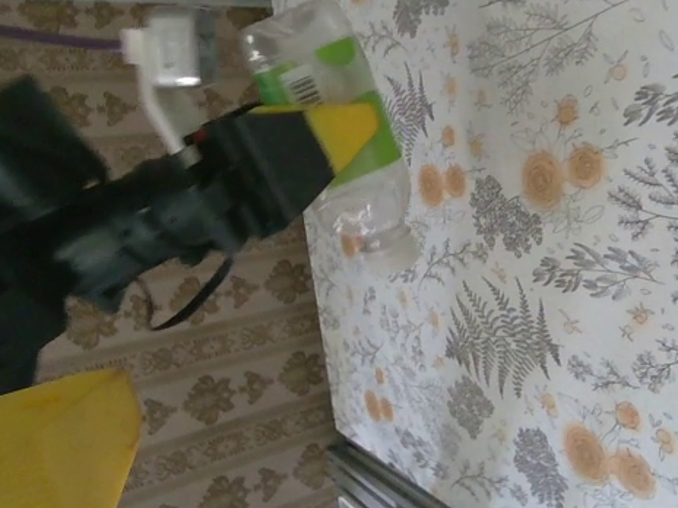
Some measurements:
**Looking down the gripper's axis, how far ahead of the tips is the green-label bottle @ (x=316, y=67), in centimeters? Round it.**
About 22 cm.

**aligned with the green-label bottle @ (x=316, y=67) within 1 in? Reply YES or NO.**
NO

